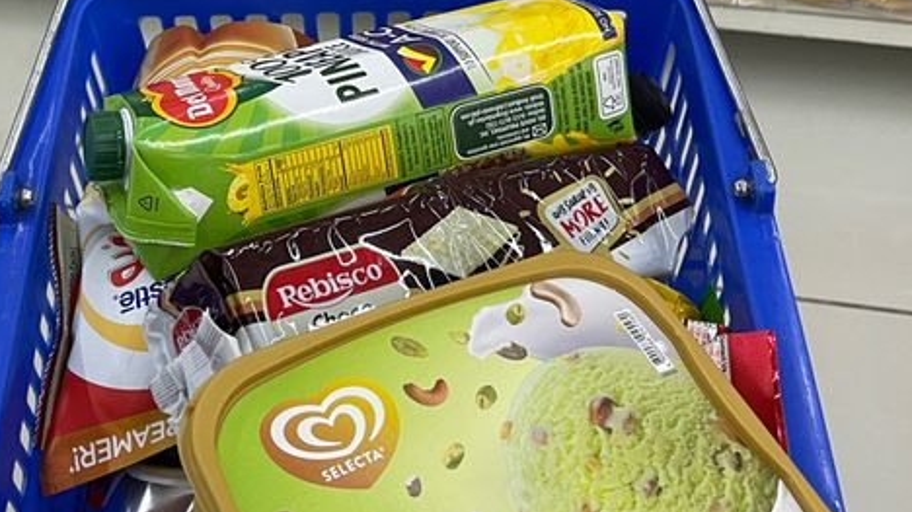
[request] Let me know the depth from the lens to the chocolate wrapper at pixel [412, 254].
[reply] About 71 cm.
